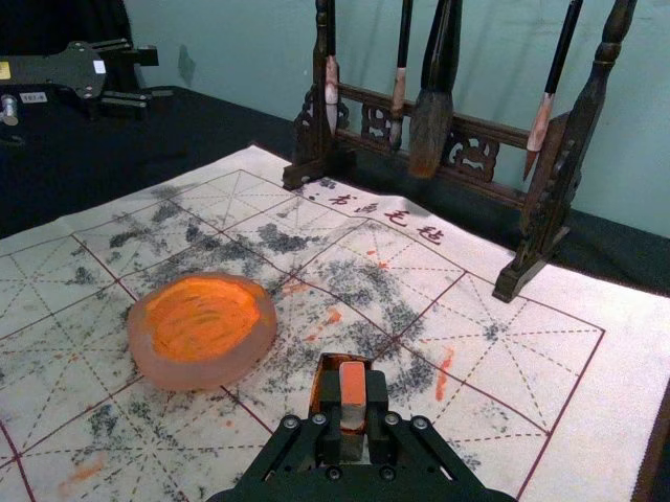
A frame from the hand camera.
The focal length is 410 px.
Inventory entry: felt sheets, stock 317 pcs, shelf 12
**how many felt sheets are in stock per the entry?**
317 pcs

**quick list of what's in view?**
A gripper holding an orange-tipped block, a pinkish dish of orange paint, a stained mat with printed grids, a dark wooden rack with hanging brushes, and part of another robot arm at the left.

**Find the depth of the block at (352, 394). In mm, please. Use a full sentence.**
The depth of the block at (352, 394) is 147 mm.

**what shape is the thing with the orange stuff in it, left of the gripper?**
round, like a shallow disc

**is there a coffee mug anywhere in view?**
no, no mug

